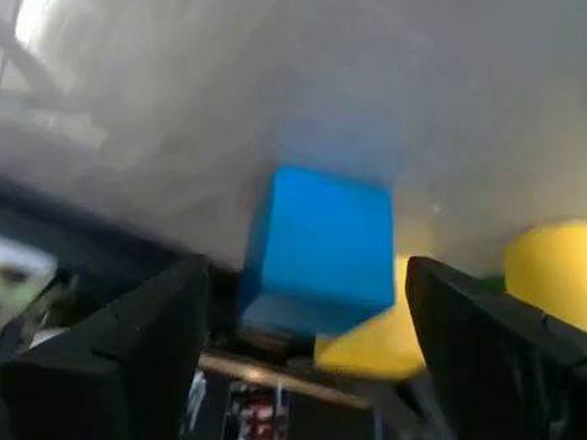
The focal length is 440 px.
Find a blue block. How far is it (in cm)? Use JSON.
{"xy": [317, 281], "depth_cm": 9.0}
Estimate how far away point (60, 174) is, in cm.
11.9
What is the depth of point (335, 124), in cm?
9.1
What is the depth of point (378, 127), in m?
0.089
